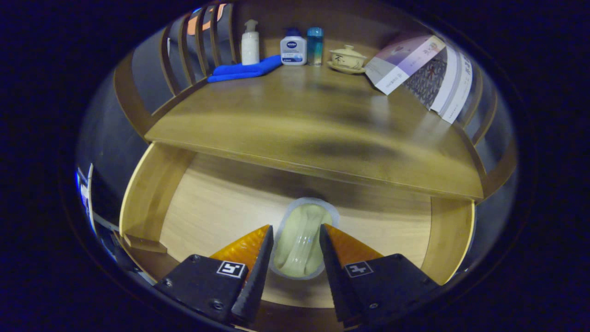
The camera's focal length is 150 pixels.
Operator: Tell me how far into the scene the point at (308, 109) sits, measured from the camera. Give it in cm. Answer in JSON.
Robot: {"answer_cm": 14.3}
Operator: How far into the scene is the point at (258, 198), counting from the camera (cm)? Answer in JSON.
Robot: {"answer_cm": 20.7}
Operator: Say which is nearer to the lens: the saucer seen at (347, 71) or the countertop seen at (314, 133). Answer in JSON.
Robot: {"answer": "countertop"}
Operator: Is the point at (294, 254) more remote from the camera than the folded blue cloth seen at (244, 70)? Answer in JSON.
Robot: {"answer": false}
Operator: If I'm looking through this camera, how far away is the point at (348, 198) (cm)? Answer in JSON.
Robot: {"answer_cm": 20.3}
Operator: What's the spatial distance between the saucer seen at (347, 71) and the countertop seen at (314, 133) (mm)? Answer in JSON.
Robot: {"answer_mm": 247}
